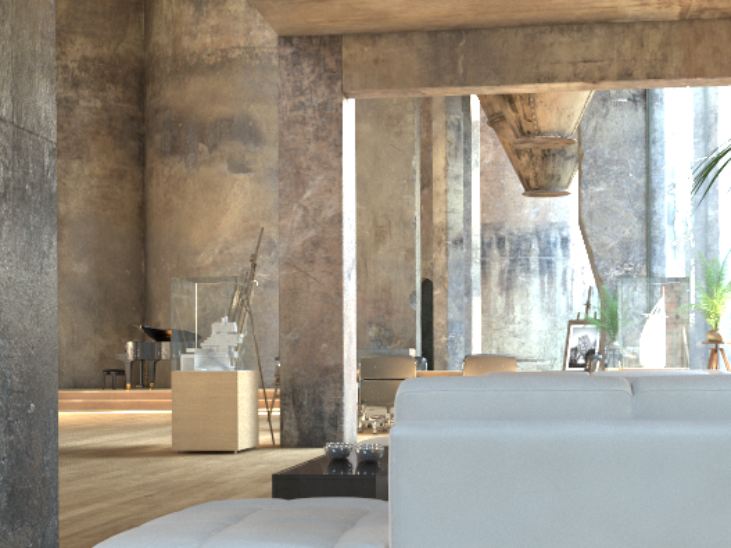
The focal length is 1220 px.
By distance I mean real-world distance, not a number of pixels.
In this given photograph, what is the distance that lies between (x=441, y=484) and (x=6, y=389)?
7.76ft

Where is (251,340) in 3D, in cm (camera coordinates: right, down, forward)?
(-328, 194, 3526)

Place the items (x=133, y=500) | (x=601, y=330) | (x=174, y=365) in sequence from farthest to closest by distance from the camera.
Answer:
1. (x=174, y=365)
2. (x=601, y=330)
3. (x=133, y=500)

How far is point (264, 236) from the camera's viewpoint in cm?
2547

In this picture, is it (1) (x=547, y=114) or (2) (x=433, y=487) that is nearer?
(2) (x=433, y=487)

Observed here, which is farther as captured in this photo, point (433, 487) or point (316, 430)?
point (316, 430)

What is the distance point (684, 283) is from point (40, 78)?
52.8 m

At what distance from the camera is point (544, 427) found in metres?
2.53

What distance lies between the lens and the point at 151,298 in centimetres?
2678

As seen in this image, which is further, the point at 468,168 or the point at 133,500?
the point at 468,168

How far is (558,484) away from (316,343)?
8947mm

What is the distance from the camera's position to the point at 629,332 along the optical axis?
2309 inches

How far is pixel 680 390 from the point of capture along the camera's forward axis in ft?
8.50

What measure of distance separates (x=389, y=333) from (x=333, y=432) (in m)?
7.07

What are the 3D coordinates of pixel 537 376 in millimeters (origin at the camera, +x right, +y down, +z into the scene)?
(385, 230, 2705)

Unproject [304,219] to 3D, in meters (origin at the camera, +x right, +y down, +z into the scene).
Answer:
(-0.57, -0.50, 11.51)

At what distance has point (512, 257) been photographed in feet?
80.6

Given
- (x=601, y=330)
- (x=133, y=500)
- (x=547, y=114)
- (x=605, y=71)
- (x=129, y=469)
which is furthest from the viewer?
(x=601, y=330)

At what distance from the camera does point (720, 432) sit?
2.46 metres

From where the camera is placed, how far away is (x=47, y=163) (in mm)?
4842

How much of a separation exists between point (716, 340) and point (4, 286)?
848 centimetres

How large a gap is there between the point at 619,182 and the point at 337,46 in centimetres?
709

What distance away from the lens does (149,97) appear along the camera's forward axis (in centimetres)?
2723
